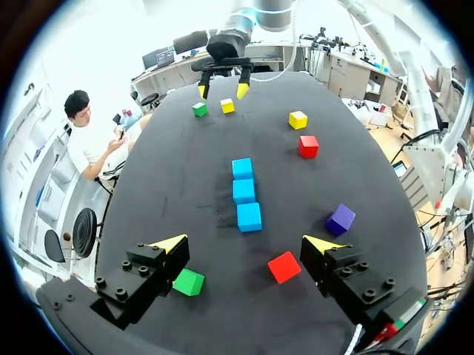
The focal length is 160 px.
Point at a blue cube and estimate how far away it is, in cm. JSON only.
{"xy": [249, 220], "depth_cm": 19.4}
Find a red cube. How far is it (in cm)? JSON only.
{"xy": [284, 266], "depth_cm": 15.5}
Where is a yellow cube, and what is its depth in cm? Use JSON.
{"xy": [298, 120], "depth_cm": 30.7}
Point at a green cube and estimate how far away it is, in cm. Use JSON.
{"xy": [188, 282], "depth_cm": 15.3}
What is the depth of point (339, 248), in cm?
7.0
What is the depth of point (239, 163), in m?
0.251
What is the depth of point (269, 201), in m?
0.238
